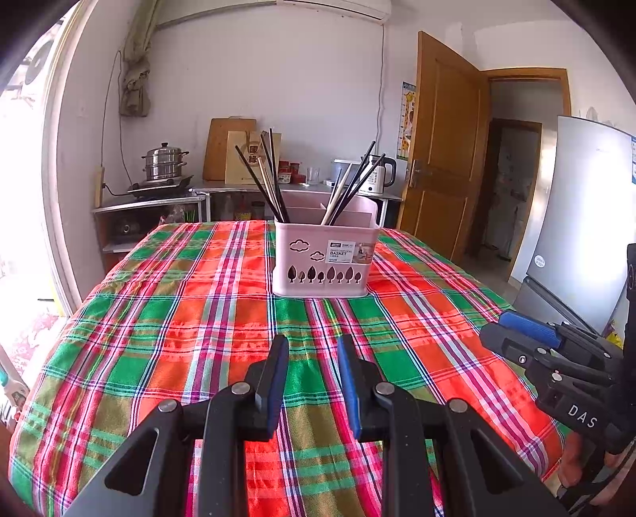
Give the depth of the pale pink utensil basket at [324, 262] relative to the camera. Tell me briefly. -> It's roughly 34.1 centimeters from the lens.
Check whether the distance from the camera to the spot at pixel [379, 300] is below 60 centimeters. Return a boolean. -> True
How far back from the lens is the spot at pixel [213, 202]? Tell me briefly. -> Around 123.1 centimeters.
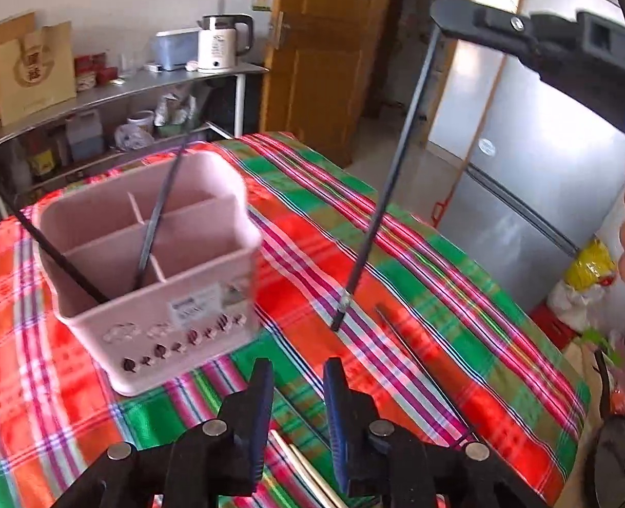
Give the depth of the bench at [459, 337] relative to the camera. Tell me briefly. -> It's roughly 31.2 centimeters from the lens.
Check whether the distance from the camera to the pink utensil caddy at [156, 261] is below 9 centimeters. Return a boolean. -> False
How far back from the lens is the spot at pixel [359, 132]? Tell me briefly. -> Around 273.1 centimeters.
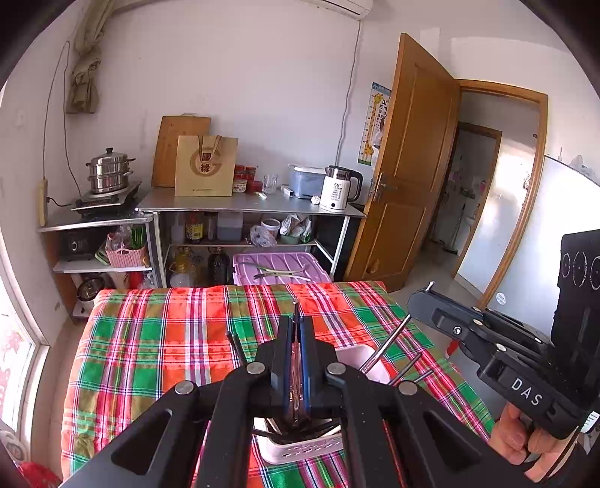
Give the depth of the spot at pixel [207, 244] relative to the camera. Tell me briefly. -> It's roughly 134.0 centimeters from the lens.
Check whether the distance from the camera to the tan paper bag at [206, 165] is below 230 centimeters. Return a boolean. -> True
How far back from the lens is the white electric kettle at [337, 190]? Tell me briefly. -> Around 114.7 centimeters.
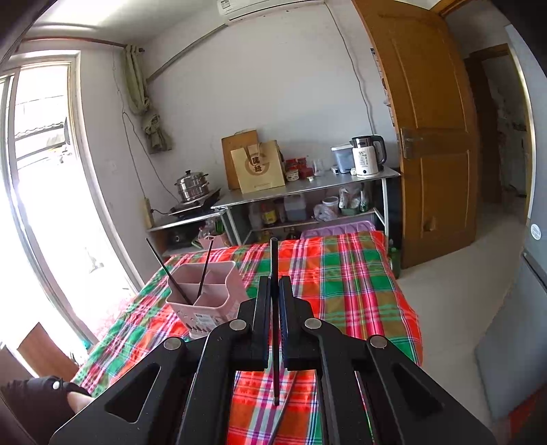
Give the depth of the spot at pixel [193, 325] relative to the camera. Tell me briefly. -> It's roughly 37.6 centimeters from the lens.
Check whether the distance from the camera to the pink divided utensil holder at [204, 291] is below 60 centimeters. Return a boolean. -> True
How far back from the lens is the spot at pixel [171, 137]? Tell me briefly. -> Around 162.3 centimeters.
